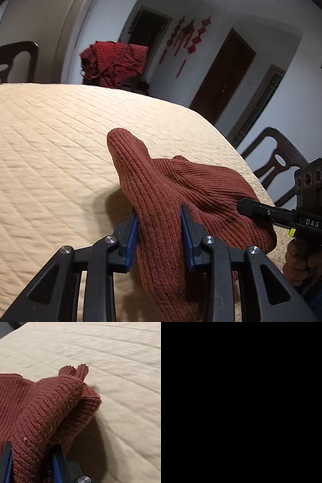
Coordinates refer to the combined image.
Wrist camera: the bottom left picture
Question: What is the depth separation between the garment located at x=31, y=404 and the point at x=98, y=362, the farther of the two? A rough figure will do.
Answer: 0.13 m

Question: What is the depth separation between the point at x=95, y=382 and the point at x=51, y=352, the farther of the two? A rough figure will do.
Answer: 0.11 m

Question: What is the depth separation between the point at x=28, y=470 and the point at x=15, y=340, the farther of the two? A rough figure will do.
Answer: 0.41 m

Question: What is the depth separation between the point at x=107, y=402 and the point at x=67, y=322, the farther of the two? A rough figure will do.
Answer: 0.19 m

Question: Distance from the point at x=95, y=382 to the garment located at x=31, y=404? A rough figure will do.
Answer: 0.12 m

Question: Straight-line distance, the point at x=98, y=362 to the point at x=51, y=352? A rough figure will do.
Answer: 0.13 m

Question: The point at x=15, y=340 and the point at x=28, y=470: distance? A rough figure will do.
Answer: 0.50 m

